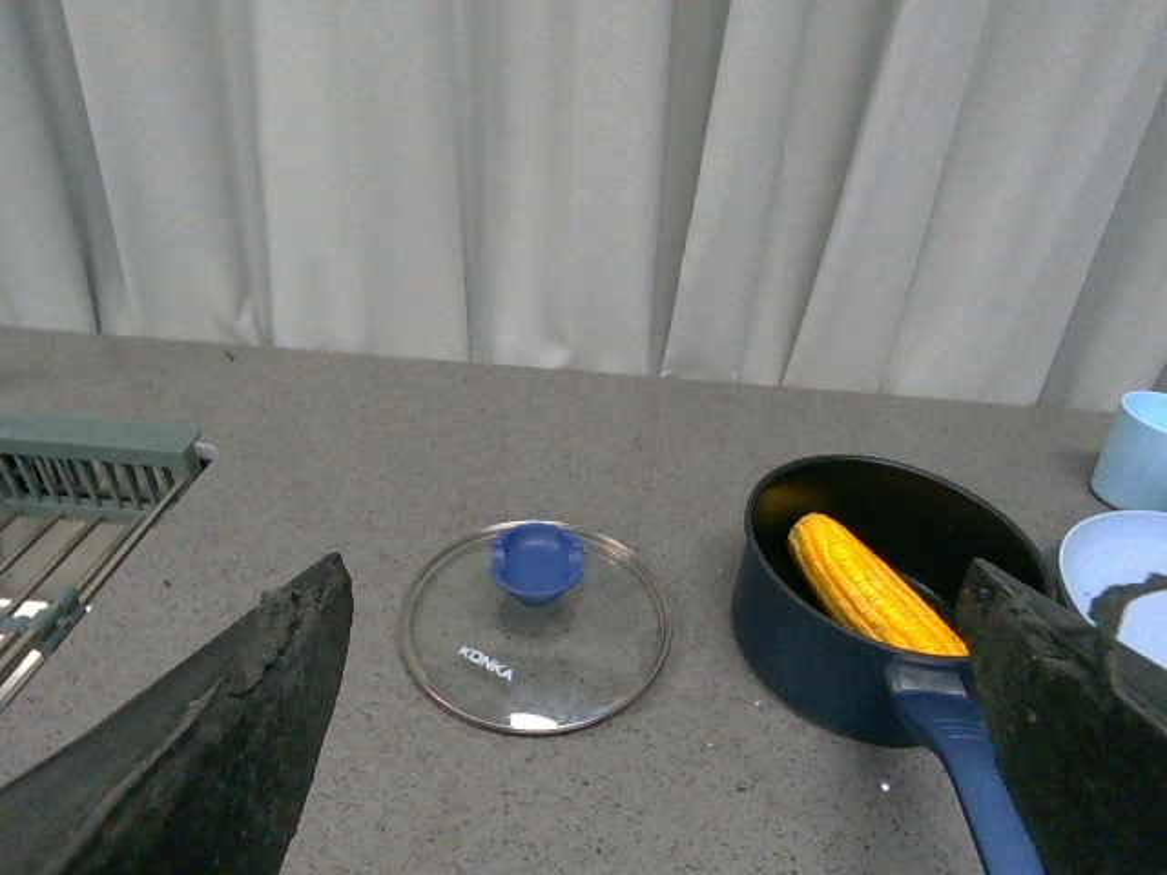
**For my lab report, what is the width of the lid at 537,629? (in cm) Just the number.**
16.7

